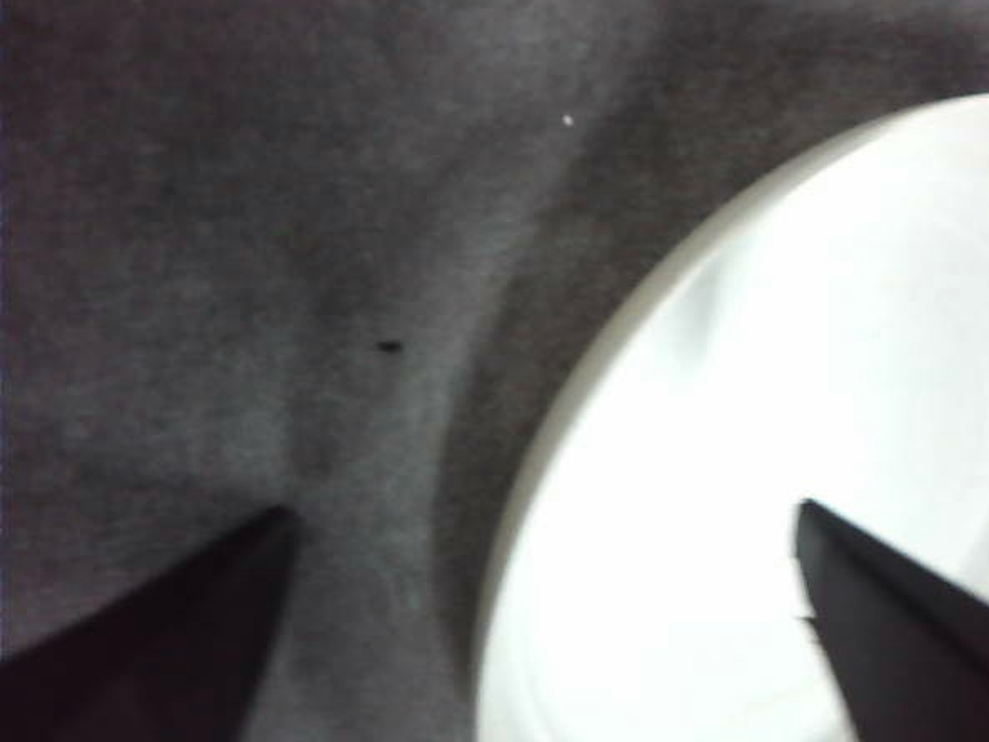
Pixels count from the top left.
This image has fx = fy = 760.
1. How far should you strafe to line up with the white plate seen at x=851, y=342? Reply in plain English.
Something like 65 millimetres to the right.
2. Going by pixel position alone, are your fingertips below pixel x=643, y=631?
No.
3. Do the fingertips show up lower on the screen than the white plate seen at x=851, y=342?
Yes.
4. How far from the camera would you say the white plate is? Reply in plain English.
About 163 millimetres.
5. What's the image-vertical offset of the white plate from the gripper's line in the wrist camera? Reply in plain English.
Moving 14 millimetres up aligns it.
